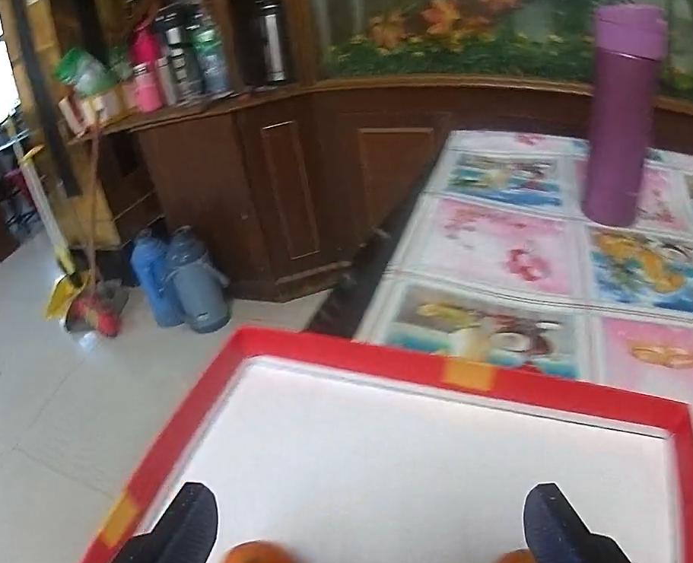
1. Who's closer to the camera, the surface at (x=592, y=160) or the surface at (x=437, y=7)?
The surface at (x=592, y=160)
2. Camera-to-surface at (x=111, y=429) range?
1317 mm
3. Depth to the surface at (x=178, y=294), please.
1592 mm
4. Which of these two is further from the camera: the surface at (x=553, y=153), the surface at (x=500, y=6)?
The surface at (x=500, y=6)
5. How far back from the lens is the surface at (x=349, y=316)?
328 mm
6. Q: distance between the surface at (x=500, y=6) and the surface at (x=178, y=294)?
1376 mm
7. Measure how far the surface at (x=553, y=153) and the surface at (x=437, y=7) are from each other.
863 mm
